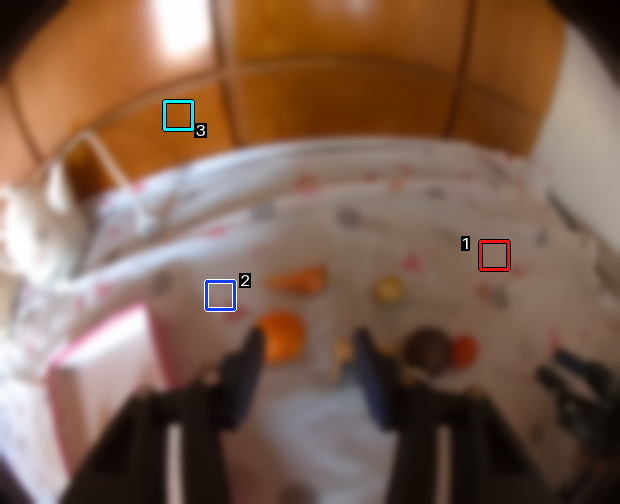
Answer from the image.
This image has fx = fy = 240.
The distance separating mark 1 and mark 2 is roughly 329 mm.
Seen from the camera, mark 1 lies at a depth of 240 mm.
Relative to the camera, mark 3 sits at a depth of 247 mm.
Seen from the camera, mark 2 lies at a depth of 213 mm.
